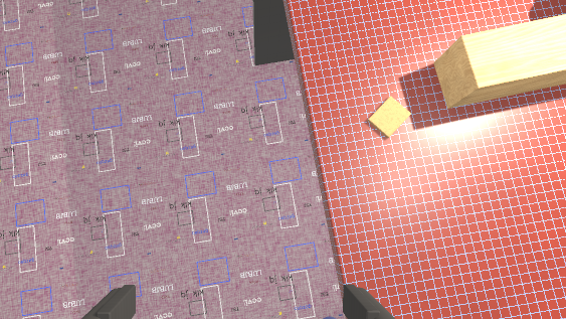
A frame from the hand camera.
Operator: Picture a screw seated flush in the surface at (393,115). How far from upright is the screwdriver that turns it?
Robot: 0 deg.
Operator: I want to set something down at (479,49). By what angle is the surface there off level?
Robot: 0 deg.
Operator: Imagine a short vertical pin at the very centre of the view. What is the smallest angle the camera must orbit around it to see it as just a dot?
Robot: 14 deg.
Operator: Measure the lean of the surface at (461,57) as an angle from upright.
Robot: 1 deg.
